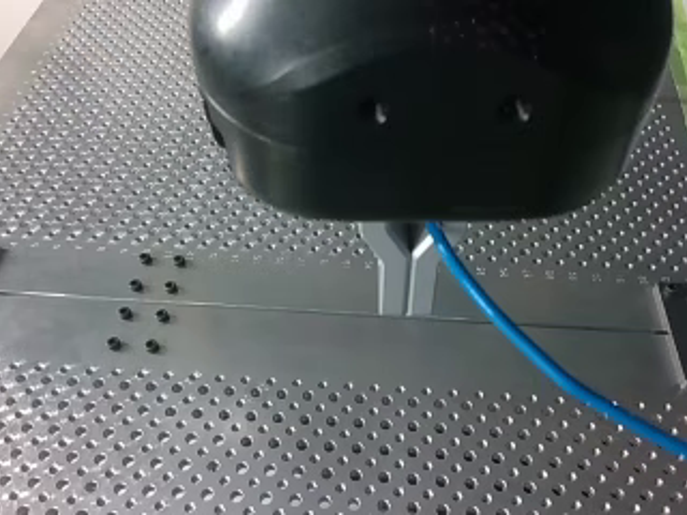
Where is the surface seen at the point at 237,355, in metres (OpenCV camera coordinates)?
(-0.084, 0.077, 0.515)

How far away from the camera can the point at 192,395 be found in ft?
1.61

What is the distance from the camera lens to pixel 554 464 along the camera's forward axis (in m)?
0.46

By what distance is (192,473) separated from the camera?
17.79 inches

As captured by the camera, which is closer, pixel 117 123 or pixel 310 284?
pixel 310 284

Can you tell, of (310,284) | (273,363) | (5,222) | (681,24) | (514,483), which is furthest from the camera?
(681,24)

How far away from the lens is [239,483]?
0.45 metres

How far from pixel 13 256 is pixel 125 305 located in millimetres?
122

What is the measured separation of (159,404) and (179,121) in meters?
0.34

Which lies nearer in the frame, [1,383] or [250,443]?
[250,443]

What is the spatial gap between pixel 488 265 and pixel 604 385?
5.57 inches

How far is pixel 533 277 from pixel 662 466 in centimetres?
18.3

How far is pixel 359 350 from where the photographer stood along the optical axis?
1.701ft

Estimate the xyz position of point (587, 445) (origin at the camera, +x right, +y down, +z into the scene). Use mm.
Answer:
(176, 135, 465)

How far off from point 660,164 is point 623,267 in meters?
0.16

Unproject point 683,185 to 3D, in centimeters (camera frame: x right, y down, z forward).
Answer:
(33.7, -7.1, 64.5)

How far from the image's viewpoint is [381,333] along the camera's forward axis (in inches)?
20.83

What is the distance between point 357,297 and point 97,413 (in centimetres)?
22.1

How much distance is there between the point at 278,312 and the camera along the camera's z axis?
21.42 inches

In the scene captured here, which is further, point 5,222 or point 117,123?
point 117,123

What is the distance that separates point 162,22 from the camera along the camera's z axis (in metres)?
0.84

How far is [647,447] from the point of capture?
1.520ft

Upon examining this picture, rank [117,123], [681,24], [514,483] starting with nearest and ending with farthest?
[514,483] < [117,123] < [681,24]
